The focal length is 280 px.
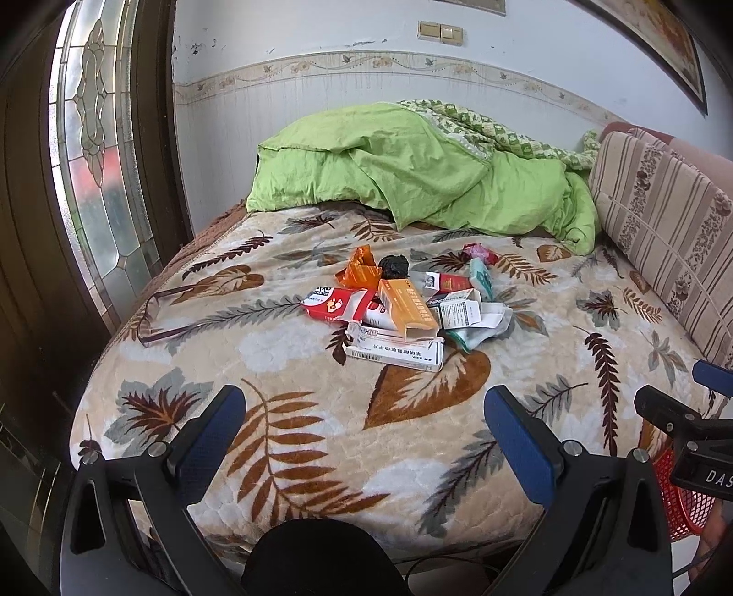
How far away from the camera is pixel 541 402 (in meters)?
0.272

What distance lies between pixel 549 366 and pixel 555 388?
0.040m

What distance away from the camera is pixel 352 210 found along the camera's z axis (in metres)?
0.745

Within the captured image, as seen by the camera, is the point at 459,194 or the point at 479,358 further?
the point at 459,194

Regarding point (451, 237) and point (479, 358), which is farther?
point (451, 237)

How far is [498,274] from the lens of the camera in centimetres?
52.6

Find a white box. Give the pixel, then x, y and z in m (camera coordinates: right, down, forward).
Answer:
(394, 351), at (0.034, 0.053, 0.325)

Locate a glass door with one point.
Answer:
[92, 161]

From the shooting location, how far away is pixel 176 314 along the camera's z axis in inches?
15.37

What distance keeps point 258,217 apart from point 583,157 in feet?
3.667

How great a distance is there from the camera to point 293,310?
0.409 m

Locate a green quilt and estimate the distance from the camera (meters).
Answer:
(412, 170), 0.639 meters

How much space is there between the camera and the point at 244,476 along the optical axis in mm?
210

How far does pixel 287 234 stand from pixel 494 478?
2.071 feet

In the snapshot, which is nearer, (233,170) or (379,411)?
(379,411)

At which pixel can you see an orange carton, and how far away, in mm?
(407,306), 344 mm

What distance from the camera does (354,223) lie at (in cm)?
69.3

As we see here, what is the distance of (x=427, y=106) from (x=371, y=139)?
35.8cm

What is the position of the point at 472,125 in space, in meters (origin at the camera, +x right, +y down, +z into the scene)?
(0.361, -0.612, 0.766)

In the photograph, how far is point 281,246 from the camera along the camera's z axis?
59.0 centimetres

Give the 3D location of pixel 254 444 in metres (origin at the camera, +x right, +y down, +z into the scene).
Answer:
(-0.108, 0.135, 0.235)

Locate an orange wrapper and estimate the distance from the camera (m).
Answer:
(360, 268), 0.410 m
